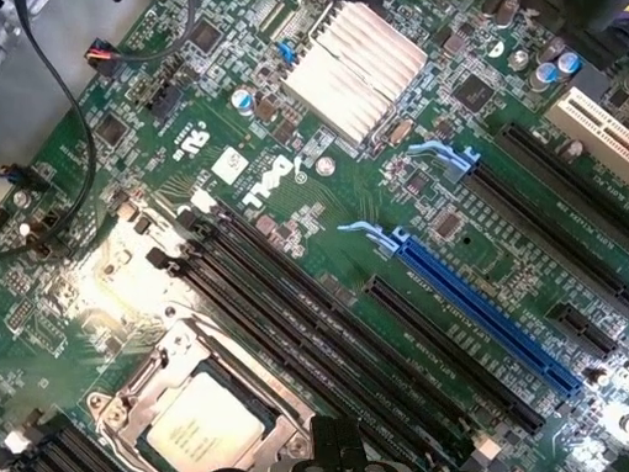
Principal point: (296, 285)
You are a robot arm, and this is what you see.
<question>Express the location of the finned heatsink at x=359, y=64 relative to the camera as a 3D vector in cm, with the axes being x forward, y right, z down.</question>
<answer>[19.0, 2.5, -8.7]</answer>
